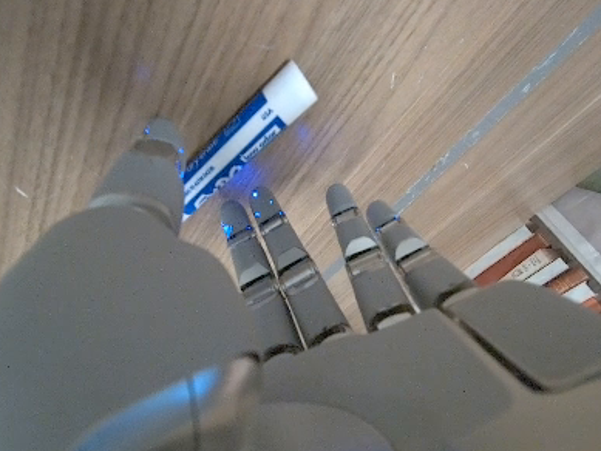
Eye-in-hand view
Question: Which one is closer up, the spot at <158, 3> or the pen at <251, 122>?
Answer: the spot at <158, 3>

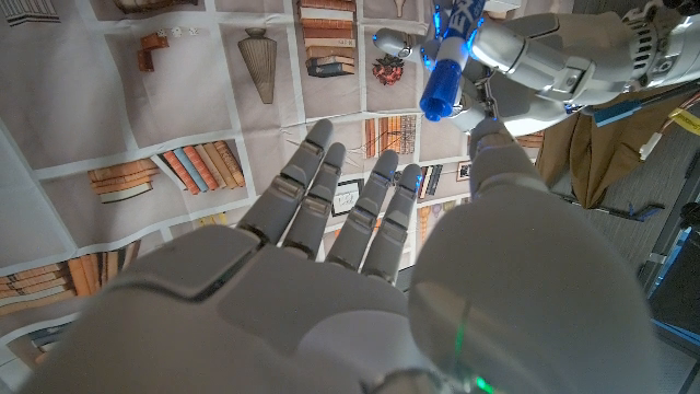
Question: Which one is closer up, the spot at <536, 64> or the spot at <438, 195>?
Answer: the spot at <536, 64>

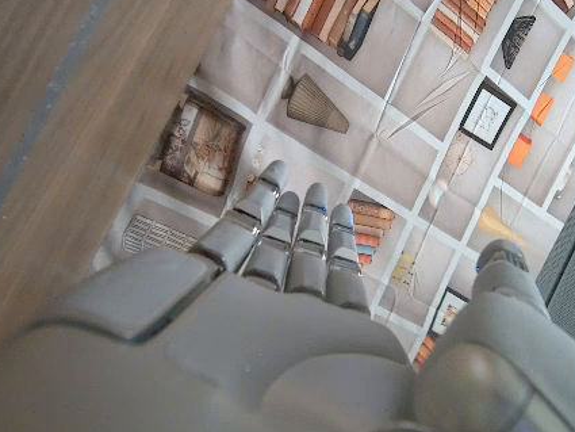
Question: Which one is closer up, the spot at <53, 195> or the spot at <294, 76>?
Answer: the spot at <53, 195>

